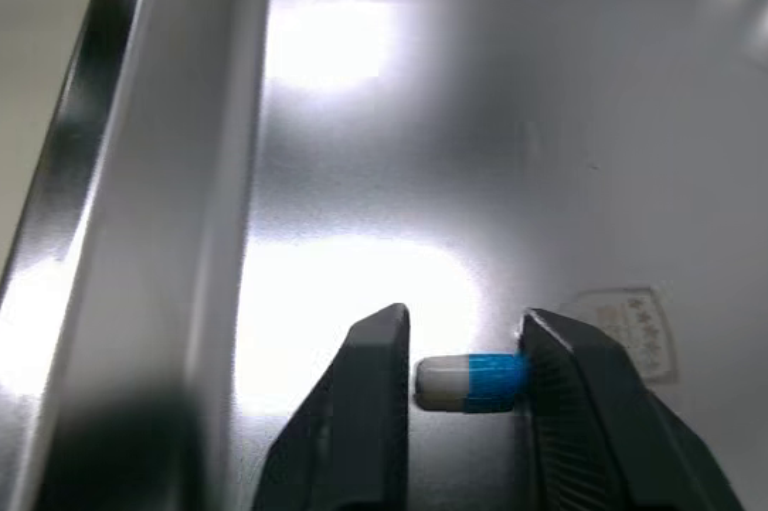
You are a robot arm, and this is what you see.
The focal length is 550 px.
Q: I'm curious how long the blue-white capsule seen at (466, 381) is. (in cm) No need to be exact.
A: 2 centimetres
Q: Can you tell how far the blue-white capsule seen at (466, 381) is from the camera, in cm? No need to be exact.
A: 10 centimetres
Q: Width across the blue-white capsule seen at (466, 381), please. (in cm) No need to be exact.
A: 1 centimetre
